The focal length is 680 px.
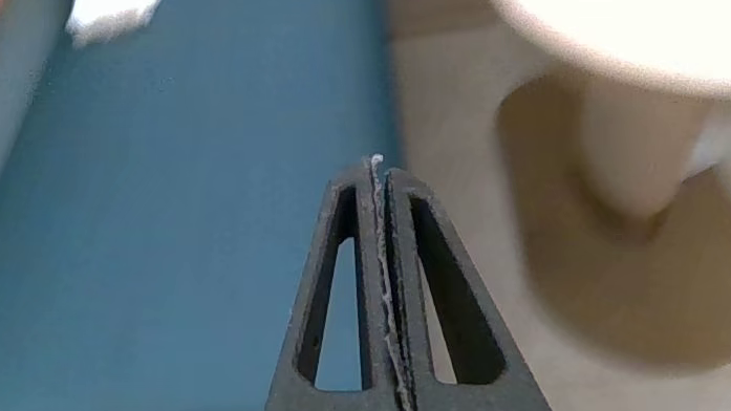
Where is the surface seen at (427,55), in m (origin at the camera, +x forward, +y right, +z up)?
(1.601, 0.137, 0.348)

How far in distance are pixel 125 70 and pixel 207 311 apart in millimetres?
454

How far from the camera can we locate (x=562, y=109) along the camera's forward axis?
4.704 ft

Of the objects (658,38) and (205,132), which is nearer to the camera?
(658,38)

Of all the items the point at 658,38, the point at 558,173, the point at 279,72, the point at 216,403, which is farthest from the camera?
the point at 558,173

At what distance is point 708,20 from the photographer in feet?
1.409

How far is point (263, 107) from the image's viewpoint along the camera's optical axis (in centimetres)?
85.5

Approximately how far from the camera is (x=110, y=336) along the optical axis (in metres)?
0.647

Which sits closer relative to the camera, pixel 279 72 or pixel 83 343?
pixel 83 343

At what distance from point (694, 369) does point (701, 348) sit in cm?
3.9

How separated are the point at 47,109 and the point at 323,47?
0.390 metres

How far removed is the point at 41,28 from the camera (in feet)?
3.245

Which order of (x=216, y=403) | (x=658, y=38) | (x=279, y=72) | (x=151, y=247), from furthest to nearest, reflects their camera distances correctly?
(x=279, y=72) → (x=151, y=247) → (x=216, y=403) → (x=658, y=38)

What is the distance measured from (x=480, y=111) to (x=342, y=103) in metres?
0.673

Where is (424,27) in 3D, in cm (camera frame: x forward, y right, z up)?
(167.8, 13.6, 43.1)

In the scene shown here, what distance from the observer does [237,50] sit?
94.2cm

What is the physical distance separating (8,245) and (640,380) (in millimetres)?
885

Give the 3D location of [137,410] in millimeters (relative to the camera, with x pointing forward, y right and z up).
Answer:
(592, -204, -183)

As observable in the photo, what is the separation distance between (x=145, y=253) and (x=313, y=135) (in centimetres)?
23.8

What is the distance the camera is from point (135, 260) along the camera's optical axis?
2.332ft

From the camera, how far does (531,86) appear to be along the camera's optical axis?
1489 millimetres

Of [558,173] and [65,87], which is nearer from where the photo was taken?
[65,87]

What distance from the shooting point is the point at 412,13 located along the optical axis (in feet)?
5.425
